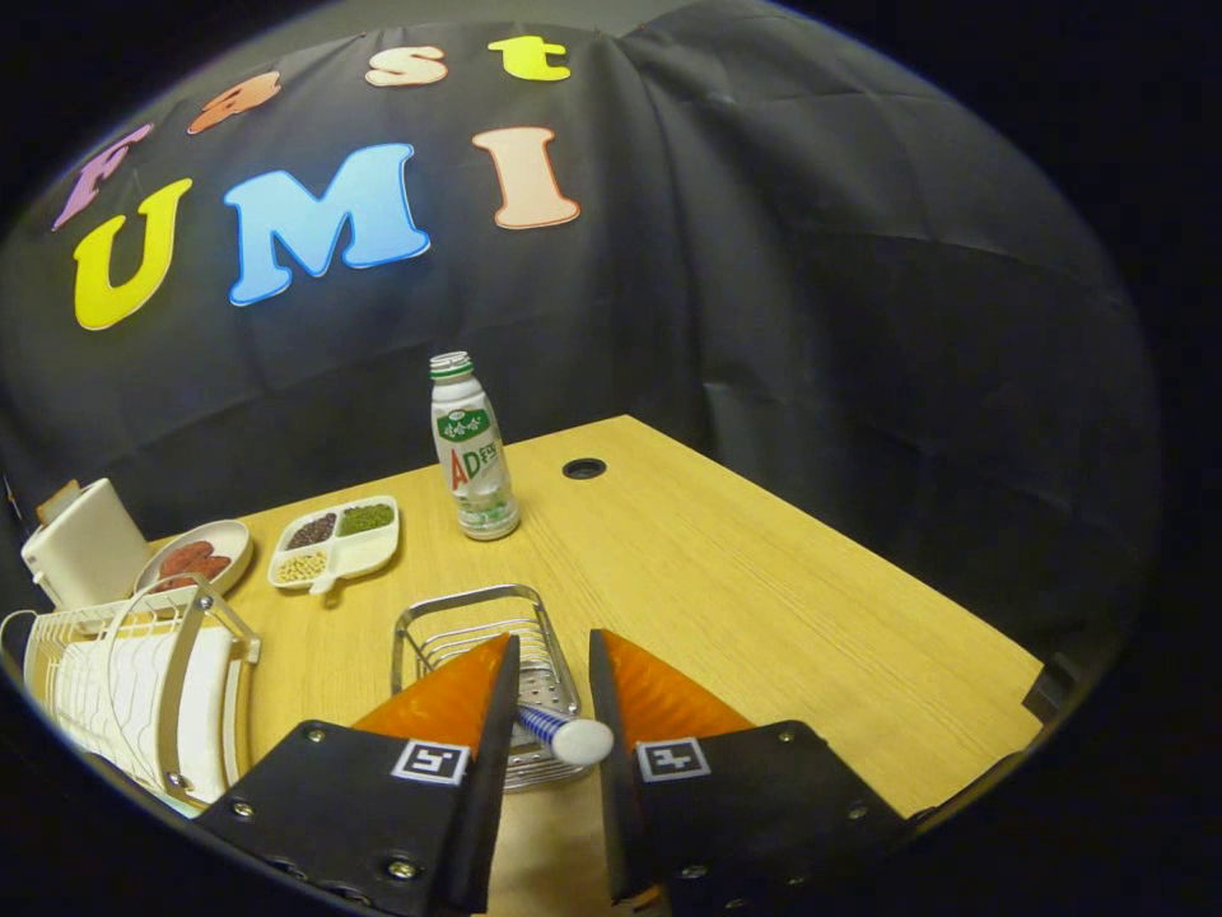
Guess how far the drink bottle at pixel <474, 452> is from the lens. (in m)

0.349 meters

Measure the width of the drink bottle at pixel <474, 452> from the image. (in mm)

59 millimeters

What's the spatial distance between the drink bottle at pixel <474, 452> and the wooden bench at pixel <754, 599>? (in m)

0.260 meters

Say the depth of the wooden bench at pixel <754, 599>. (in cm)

26.5 centimeters

